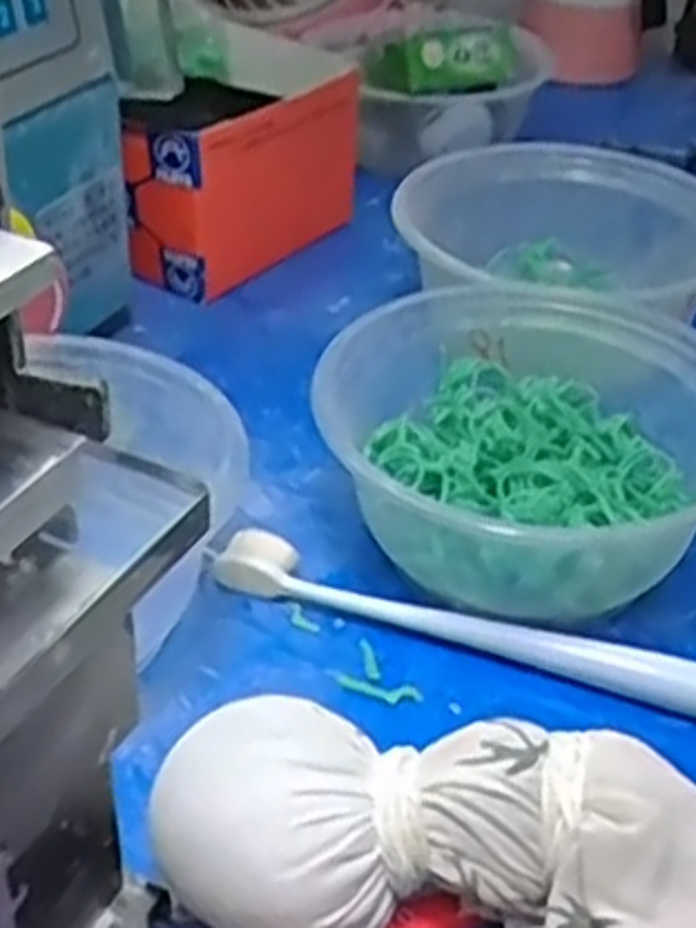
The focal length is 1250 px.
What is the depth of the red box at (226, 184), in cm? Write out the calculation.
Endpoints: (125, 181), (354, 181)
True size: about 10.4 cm
Size in pixels = 354 - 125 = 229 px
Distance from the camera = focal length * true size / size in pixels = 1250 * 10.4 / 229 = 56.8 cm
